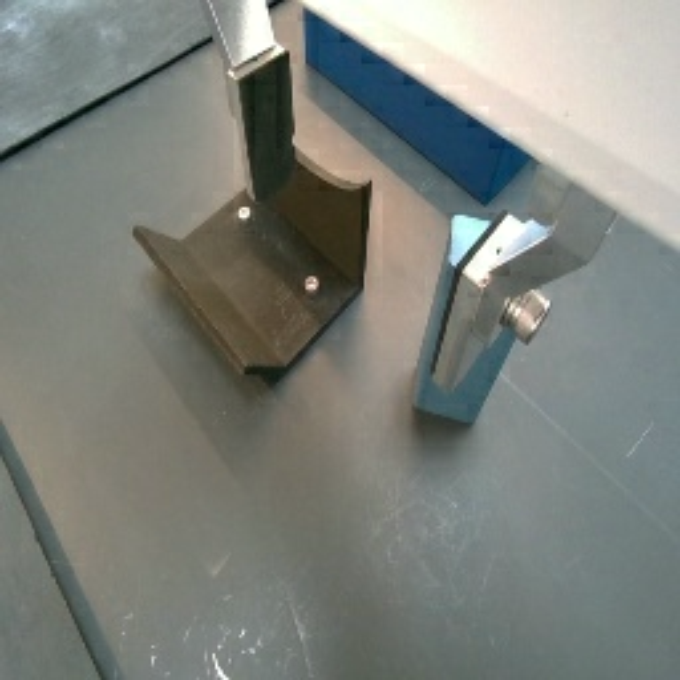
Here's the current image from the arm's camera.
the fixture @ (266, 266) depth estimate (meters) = 0.303
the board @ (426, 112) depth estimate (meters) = 0.346
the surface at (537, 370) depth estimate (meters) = 0.275
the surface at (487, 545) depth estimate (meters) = 0.227
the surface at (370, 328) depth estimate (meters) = 0.289
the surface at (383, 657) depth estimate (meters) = 0.204
